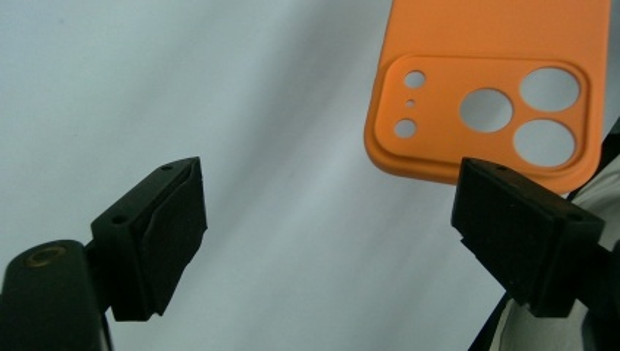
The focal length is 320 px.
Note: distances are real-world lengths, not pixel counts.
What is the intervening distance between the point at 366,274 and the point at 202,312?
12.3cm

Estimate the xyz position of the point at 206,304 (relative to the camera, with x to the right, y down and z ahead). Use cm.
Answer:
(-7.3, 9.3, 22.6)

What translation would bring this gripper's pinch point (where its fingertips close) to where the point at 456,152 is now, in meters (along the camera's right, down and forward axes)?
(0.043, -0.015, 0.002)

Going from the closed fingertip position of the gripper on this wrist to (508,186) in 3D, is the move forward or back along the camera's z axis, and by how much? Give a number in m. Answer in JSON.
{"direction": "back", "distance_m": 0.037}

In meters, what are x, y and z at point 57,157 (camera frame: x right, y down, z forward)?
(-0.170, -0.012, 0.213)

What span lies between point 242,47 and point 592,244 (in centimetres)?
22.6

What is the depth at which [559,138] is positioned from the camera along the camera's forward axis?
10.63 inches

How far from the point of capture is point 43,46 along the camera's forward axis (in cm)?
21.3

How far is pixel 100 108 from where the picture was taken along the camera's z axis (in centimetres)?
21.7

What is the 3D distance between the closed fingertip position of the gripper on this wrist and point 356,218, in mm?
135

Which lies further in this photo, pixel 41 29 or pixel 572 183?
pixel 41 29

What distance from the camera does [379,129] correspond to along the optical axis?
4.83 inches

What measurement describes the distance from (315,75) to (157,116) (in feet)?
0.387

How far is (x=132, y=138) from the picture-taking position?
220 mm

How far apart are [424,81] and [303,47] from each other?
13.9 centimetres

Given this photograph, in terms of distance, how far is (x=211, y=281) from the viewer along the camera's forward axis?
0.743 ft

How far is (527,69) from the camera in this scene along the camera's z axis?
11.2cm

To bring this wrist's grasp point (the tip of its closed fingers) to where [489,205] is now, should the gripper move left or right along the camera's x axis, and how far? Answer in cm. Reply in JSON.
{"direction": "right", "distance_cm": 3.6}

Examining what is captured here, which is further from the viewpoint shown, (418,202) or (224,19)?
(418,202)

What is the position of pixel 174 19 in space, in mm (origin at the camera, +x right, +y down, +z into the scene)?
(-96, -111, 225)

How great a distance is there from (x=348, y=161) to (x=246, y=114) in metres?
0.084

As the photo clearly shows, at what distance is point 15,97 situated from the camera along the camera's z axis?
0.689 ft

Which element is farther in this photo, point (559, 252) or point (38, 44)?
point (38, 44)

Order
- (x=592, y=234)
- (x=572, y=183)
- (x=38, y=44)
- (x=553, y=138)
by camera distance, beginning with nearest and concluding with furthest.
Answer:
(x=592, y=234)
(x=572, y=183)
(x=38, y=44)
(x=553, y=138)

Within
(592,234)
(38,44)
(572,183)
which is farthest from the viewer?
(38,44)

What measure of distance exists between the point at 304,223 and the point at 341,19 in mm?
158

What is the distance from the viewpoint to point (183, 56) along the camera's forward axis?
0.226 meters
